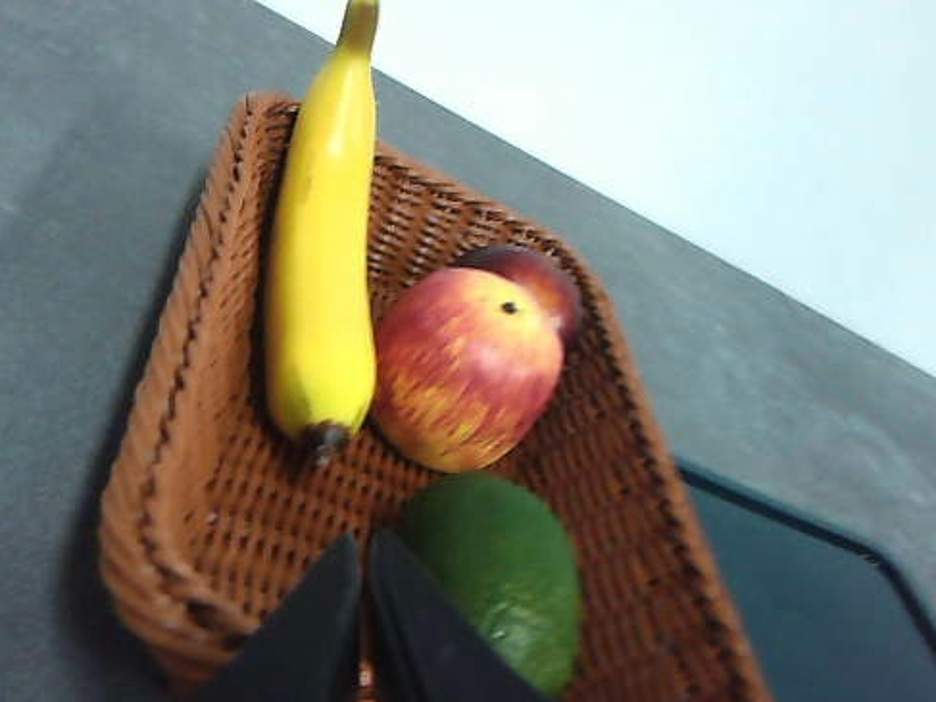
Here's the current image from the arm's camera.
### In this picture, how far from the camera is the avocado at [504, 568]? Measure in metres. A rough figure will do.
0.23 metres

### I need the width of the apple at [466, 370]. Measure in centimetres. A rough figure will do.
8 centimetres

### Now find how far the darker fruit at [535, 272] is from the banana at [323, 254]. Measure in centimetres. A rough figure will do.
10 centimetres

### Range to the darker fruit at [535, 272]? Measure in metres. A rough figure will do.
0.36 metres

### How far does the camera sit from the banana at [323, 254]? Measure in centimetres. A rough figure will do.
32 centimetres

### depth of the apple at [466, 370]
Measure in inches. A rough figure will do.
12 inches

